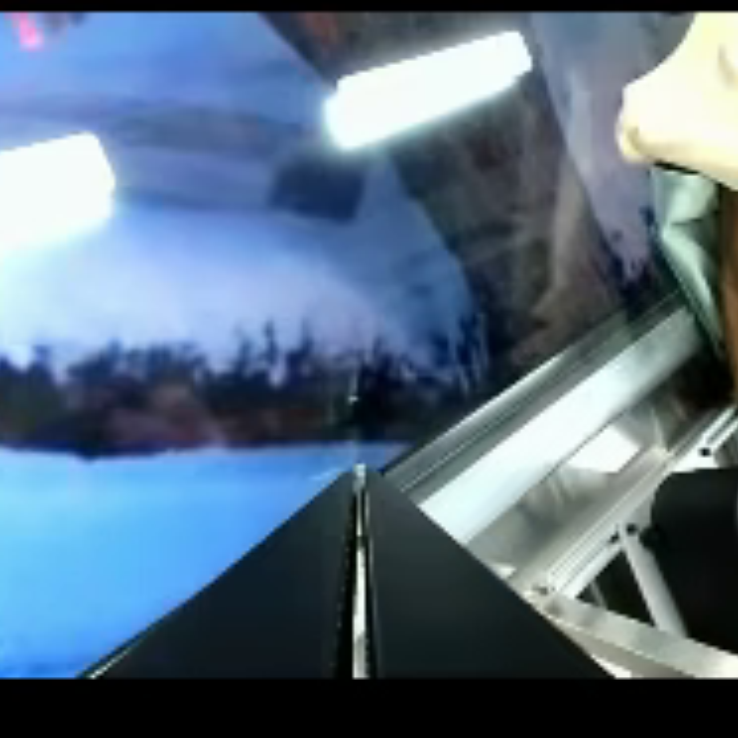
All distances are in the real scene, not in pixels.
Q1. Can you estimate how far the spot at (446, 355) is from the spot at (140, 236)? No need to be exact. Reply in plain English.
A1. Around 9 inches, point to point.

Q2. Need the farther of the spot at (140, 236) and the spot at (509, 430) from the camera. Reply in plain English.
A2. That's the spot at (509, 430).

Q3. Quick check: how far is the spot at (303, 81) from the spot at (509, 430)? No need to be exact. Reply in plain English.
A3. It comes to 11 inches.

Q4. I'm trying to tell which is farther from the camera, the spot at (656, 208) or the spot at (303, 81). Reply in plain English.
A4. The more distant is the spot at (656, 208).

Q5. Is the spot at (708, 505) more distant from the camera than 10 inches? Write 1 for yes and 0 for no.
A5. 1

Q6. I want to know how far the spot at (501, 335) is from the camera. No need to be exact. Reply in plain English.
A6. Looks like 28 inches.

